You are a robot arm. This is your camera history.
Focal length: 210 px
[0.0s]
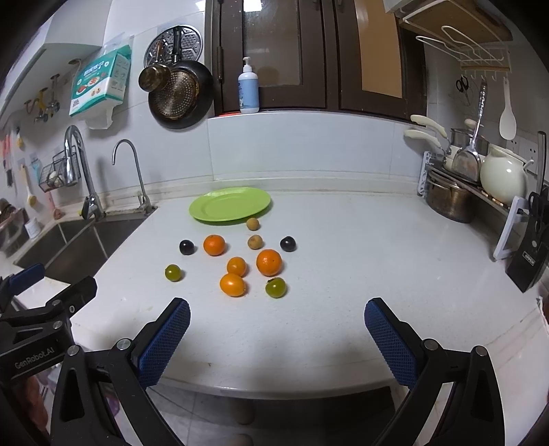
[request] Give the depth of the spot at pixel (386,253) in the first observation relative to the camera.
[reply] 0.364 metres
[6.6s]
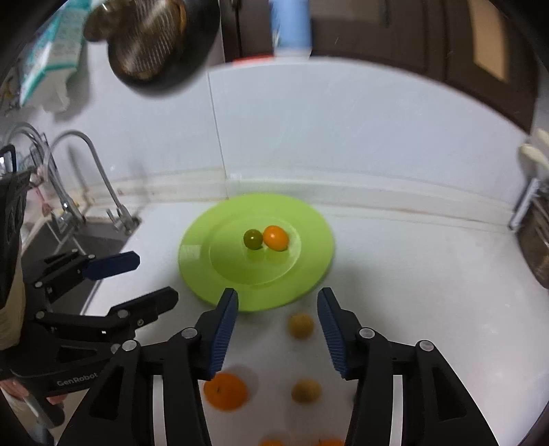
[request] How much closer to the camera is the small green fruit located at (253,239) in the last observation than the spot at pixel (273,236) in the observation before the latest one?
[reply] 0.154 metres
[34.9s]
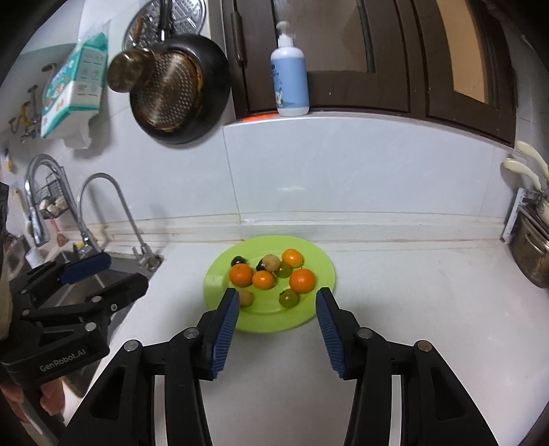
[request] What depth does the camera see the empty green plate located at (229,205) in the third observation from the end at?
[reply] 0.558 metres
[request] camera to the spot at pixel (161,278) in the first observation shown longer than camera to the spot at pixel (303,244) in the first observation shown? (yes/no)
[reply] no
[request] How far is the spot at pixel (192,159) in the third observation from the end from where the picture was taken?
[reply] 0.605 metres
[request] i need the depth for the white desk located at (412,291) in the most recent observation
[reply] 0.293 metres
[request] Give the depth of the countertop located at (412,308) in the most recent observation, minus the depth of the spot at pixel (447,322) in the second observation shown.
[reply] 0.082 metres
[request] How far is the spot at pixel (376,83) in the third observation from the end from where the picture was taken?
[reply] 0.514 metres
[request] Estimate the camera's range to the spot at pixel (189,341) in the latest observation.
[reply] 0.070 metres
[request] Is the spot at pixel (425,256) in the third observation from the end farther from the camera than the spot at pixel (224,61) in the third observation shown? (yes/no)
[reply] yes
